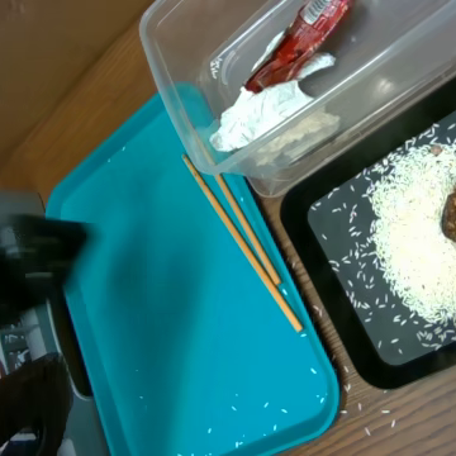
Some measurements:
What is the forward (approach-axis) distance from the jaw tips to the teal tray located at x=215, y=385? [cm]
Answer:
25 centimetres
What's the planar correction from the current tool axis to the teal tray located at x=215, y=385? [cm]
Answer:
Left 5 centimetres, down 26 centimetres
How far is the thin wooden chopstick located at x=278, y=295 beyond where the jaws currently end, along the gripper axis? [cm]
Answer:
27 centimetres
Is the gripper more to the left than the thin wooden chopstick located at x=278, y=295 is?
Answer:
Yes
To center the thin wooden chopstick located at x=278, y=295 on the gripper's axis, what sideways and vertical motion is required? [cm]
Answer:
Right 1 centimetre; down 16 centimetres
